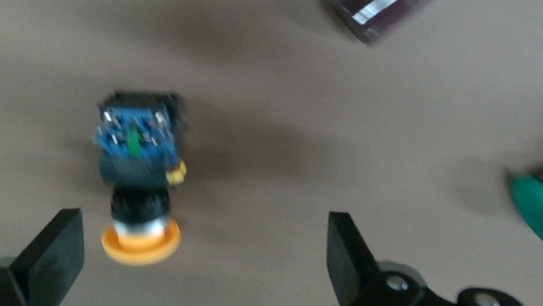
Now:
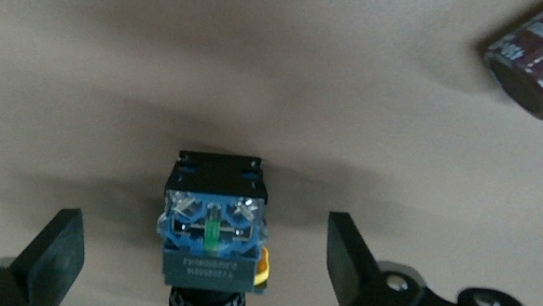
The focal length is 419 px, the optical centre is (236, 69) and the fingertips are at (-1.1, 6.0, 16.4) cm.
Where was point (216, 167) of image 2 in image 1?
[139, 97]
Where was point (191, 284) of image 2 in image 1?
[121, 183]
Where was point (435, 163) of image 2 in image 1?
[306, 91]
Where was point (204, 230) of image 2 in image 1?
[128, 141]
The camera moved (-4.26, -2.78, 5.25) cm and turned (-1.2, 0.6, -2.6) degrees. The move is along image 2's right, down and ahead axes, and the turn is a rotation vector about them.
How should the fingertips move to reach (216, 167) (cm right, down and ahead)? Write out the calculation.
Same point in image 1: (139, 97)
Lens distortion: small
Without the rotation = (139, 97) rotated by (1.2, -0.6, 2.6) degrees = (133, 84)
Disparity in x = 133 - 216 = -83 px
Pixels from centre = 133 - 236 = -103 px
Depth = (focal length · move right - pixels from centre · move ahead) / disparity = (419 · (-4.26) - (-103) · 5.25) / (-83) = (-1784.94 - (-540.75)) / (-83) = -1244.19 / (-83) = 15.0 cm
Right of the camera = (x - centre x) · depth / focal length = (216 - 236) · 15.0 / 419 = -0.7 cm
Down from the camera = (y - centre y) · depth / focal length = (167 - 69) · 15.0 / 419 = 3.5 cm
From the fingertips = (right, down, depth) - fingertips = (-0.7, 3.5, 15.0) - (-1.1, 6.0, 16.4) = (0.4, -2.5, -1.4) cm
Would the fingertips close on that exact spot? no
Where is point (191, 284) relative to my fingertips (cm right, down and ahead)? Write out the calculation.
Same point in image 1: (121, 183)
Lens distortion: small
Without the rotation = (121, 183) rotated by (1.2, -0.6, 2.6) degrees = (112, 169)
Disparity in y = 169 - 284 = -115 px
Pixels from centre = 169 - 69 = 100 px
Depth = (focal length · move down - pixels from centre · move ahead) / disparity = (419 · (-2.78) - 100 · 5.25) / (-115) = (-1164.82 - 525) / (-115) = -1689.82 / (-115) = 14.7 cm
Right of the camera = (x - centre x) · depth / focal length = (191 - 236) · 14.7 / 419 = -1.6 cm
Down from the camera = (y - centre y) · depth / focal length = (284 - 69) · 14.7 / 419 = 7.5 cm
From the fingertips = (right, down, depth) - fingertips = (-1.6, 7.5, 14.7) - (-1.1, 6.0, 16.4) = (-0.5, 1.5, -1.7) cm
Would the fingertips close on that exact spot? maybe
